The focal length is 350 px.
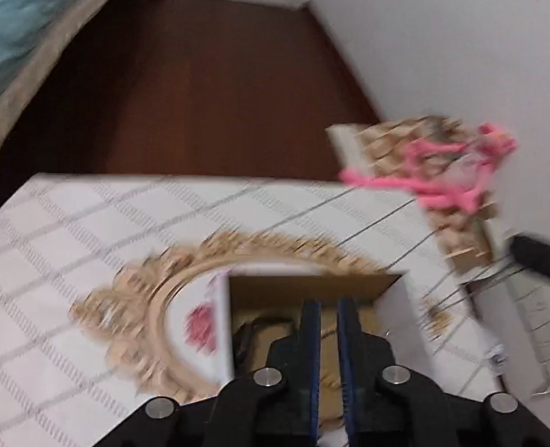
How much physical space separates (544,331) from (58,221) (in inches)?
37.54

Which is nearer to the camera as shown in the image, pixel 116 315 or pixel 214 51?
pixel 116 315

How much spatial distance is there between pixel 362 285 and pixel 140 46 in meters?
1.558

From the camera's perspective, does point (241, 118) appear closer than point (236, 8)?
Yes

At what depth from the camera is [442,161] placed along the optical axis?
2.962 feet

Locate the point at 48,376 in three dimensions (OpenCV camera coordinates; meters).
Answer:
(-0.212, 0.137, 0.246)

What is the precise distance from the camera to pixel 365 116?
1.404m

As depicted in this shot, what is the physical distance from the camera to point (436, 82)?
3.214ft

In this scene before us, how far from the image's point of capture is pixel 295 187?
0.448 meters

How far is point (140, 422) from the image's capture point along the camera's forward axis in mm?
64

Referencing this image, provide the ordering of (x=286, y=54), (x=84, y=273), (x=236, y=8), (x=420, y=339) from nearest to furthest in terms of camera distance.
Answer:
1. (x=420, y=339)
2. (x=84, y=273)
3. (x=286, y=54)
4. (x=236, y=8)

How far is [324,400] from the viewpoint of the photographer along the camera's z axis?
292 millimetres

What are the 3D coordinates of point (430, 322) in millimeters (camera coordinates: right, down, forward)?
(180, 118, 370)

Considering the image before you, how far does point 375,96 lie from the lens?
1.340 metres

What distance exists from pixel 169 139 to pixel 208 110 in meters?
0.218

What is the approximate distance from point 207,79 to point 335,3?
3.081 feet

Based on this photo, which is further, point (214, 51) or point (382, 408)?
point (214, 51)

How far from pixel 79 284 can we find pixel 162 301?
0.293 feet

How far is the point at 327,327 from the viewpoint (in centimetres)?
33.0

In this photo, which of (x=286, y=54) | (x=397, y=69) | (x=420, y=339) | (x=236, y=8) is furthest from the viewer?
(x=236, y=8)

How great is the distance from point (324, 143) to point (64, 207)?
104.8cm

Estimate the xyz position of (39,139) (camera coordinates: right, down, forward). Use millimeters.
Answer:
(-802, -269, 949)

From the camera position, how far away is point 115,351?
280 mm
